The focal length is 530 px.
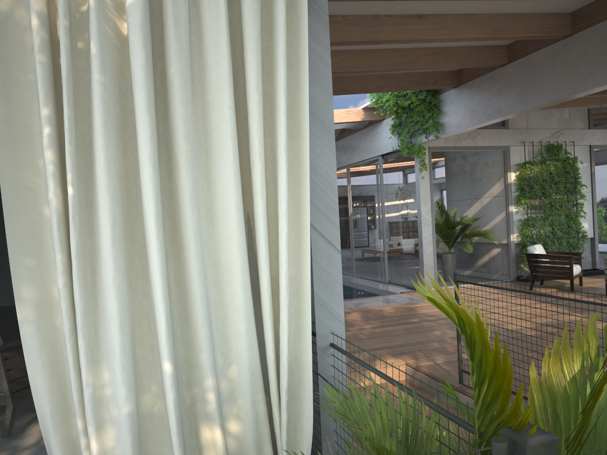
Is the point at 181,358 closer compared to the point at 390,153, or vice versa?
the point at 181,358

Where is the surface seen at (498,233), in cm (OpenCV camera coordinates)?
(380, 11, 1023)

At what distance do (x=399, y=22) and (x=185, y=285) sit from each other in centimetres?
447

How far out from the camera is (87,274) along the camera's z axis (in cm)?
188

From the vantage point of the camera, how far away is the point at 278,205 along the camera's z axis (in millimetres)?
2115

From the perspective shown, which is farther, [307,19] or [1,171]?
[307,19]

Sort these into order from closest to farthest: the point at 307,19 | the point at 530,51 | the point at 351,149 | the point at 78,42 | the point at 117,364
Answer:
the point at 117,364 → the point at 78,42 → the point at 307,19 → the point at 530,51 → the point at 351,149

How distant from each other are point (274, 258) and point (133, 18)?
1057 millimetres

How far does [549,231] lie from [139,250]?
10041 mm

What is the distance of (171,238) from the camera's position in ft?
6.69

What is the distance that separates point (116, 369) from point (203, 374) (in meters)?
0.32

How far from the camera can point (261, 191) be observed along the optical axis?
6.82ft

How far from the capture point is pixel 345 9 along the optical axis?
5.17m

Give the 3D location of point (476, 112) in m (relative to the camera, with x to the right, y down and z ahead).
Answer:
(2.61, -1.73, 7.94)

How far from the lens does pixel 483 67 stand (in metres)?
7.75

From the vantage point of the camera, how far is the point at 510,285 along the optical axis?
9794 mm

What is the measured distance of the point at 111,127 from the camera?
6.13 ft

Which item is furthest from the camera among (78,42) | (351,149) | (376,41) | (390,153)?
(351,149)

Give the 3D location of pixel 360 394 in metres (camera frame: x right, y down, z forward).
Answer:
(0.15, 0.46, 1.43)

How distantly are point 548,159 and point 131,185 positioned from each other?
10134 mm

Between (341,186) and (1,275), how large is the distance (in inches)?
312

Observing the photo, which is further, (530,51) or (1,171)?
(530,51)

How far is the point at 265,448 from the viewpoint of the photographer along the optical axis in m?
2.16
